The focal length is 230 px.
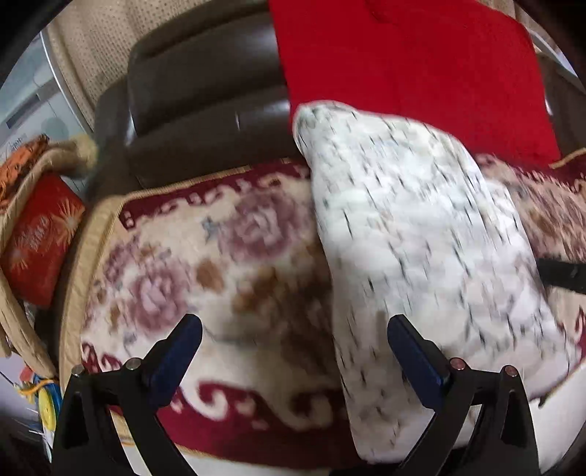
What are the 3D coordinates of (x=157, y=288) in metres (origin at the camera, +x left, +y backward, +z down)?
(0.194, -0.276, 0.056)

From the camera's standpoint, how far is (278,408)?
0.553 feet

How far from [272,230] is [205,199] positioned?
0.164m

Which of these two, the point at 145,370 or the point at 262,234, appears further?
the point at 262,234

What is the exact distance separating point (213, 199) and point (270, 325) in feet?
0.802

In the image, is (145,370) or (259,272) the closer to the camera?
(145,370)

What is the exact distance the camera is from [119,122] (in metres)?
0.452

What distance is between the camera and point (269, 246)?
0.270 m

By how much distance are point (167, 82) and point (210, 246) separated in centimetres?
52.1

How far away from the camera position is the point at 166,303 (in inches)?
10.14

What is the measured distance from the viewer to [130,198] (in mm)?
439

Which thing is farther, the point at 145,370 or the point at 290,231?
the point at 290,231

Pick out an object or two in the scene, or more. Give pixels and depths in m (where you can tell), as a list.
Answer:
- red cushion (40,238)
- red cloth (414,66)
- dark leather sofa (205,95)
- floral blanket (205,256): 0.287 m

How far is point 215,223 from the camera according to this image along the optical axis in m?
0.321

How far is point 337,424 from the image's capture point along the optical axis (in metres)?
0.150

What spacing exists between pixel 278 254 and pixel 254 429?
0.193m

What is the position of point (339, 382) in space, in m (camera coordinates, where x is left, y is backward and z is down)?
(-0.040, -0.171, 0.117)

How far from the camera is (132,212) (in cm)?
40.9
